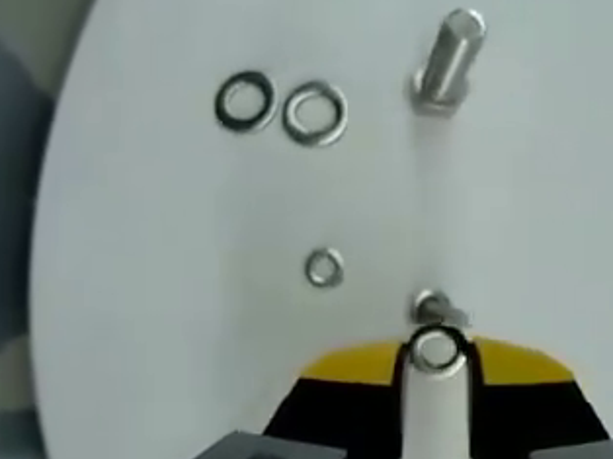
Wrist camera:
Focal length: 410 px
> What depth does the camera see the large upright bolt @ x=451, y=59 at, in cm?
15.6 centimetres
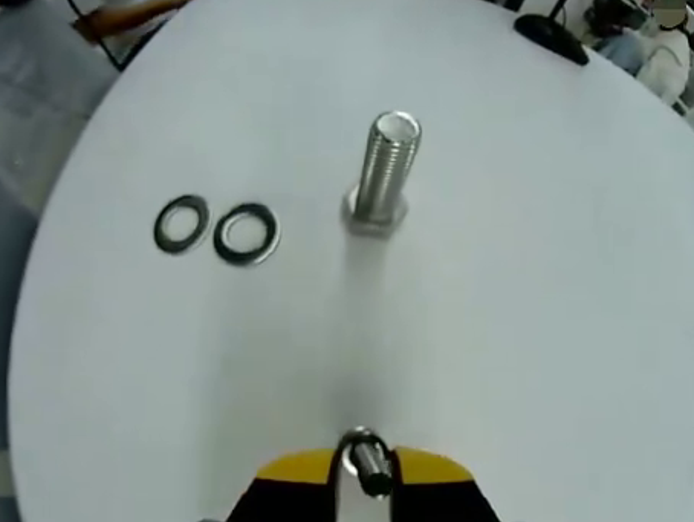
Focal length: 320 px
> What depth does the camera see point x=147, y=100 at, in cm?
20.2 centimetres
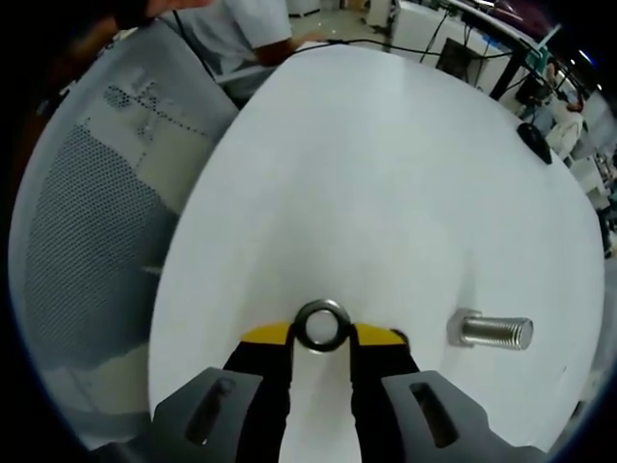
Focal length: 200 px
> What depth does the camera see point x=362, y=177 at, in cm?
15.2 centimetres
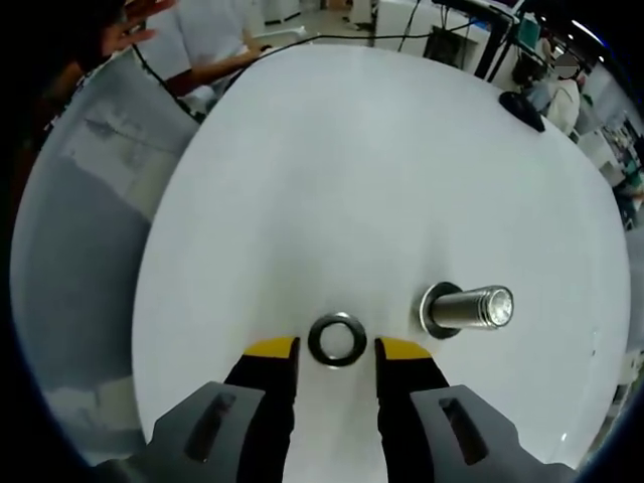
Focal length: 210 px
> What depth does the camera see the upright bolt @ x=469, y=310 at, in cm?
7.3 centimetres
